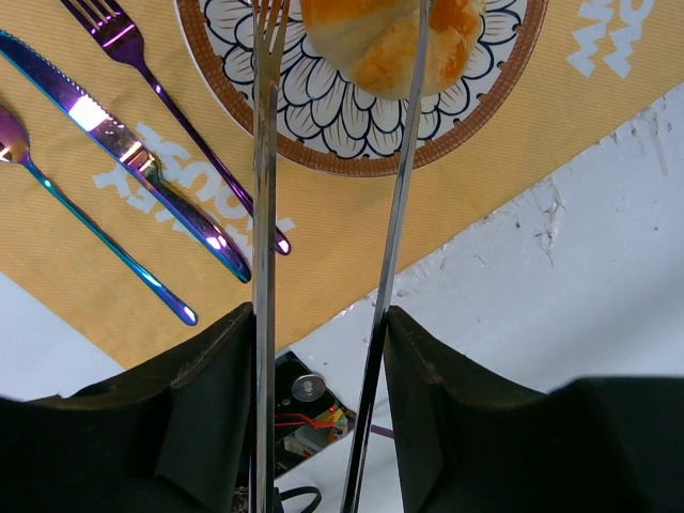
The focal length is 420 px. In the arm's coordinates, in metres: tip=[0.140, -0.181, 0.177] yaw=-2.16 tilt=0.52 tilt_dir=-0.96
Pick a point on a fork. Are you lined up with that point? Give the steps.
Fork: at (103, 18)
Spot straight below the gripper: (285, 198)
Error right in the image ≈ -0.097 m
Error up in the image ≈ 0.109 m
Image right, in the arm's axes = (cos(yaw), sin(yaw)) = (cos(-2.16), sin(-2.16)) = (-0.556, -0.831)
Image up, in the arm's axes = (-sin(yaw), cos(yaw)) = (0.831, -0.556)
Move = error right × image right + error up × image up = -0.097 × (-0.556, -0.831) + 0.109 × (0.831, -0.556) = (0.145, 0.020) m
Target = tip + move = (0.140, -0.181) + (0.145, 0.020) = (0.285, -0.161) m
Distance to move = √(0.145² + 0.020²) = 0.146 m
Lined up (within 0.02 m)? 0.146 ≥ 0.02, so no
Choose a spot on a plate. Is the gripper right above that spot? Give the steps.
Plate: at (336, 128)
Spot straight below the gripper: (285, 198)
Error right in the image ≈ 0.034 m
Error up in the image ≈ 0.049 m
Image right, in the arm's axes = (cos(yaw), sin(yaw)) = (cos(-2.16), sin(-2.16)) = (-0.556, -0.831)
Image up, in the arm's axes = (-sin(yaw), cos(yaw)) = (0.831, -0.556)
Move = error right × image right + error up × image up = 0.034 × (-0.556, -0.831) + 0.049 × (0.831, -0.556) = (0.022, -0.055) m
Target = tip + move = (0.140, -0.181) + (0.022, -0.055) = (0.162, -0.236) m
Distance to move = √(0.022² + (-0.055)²) = 0.059 m
Lined up (within 0.02 m)? 0.059 ≥ 0.02, so no
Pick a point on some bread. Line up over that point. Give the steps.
Bread: at (367, 37)
Spot straight below the gripper: (285, 198)
Error right in the image ≈ 0.042 m
Error up in the image ≈ 0.097 m
Image right, in the arm's axes = (cos(yaw), sin(yaw)) = (cos(-2.16), sin(-2.16)) = (-0.556, -0.831)
Image up, in the arm's axes = (-sin(yaw), cos(yaw)) = (0.831, -0.556)
Move = error right × image right + error up × image up = 0.042 × (-0.556, -0.831) + 0.097 × (0.831, -0.556) = (0.057, -0.089) m
Target = tip + move = (0.140, -0.181) + (0.057, -0.089) = (0.197, -0.270) m
Distance to move = √(0.057² + (-0.089)²) = 0.106 m
Already lined up (within 0.02 m)? 0.106 ≥ 0.02, so no
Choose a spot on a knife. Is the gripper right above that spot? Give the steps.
Knife: at (98, 123)
Spot straight below the gripper: (285, 198)
Error right in the image ≈ -0.112 m
Error up in the image ≈ 0.054 m
Image right, in the arm's axes = (cos(yaw), sin(yaw)) = (cos(-2.16), sin(-2.16)) = (-0.556, -0.831)
Image up, in the arm's axes = (-sin(yaw), cos(yaw)) = (0.831, -0.556)
Move = error right × image right + error up × image up = -0.112 × (-0.556, -0.831) + 0.054 × (0.831, -0.556) = (0.107, 0.063) m
Target = tip + move = (0.140, -0.181) + (0.107, 0.063) = (0.247, -0.118) m
Distance to move = √(0.107² + 0.063²) = 0.124 m
Lined up (within 0.02 m)? 0.124 ≥ 0.02, so no
